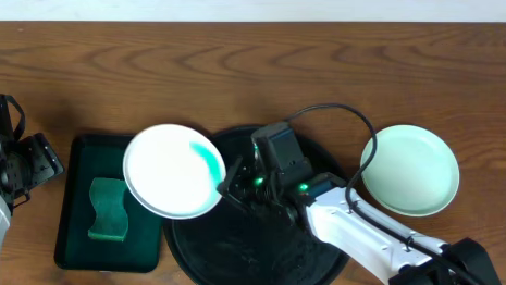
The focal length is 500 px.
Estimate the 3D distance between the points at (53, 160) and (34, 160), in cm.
3.2
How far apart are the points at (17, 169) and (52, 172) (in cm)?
12.9
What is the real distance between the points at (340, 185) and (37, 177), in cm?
41.7
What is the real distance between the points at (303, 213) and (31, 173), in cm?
37.5
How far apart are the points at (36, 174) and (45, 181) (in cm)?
1.5
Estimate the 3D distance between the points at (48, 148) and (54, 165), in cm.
2.7
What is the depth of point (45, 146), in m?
0.73
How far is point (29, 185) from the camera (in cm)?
71.3
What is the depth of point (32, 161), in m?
0.71
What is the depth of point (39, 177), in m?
0.71
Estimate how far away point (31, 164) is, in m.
0.70
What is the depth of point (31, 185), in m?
0.71
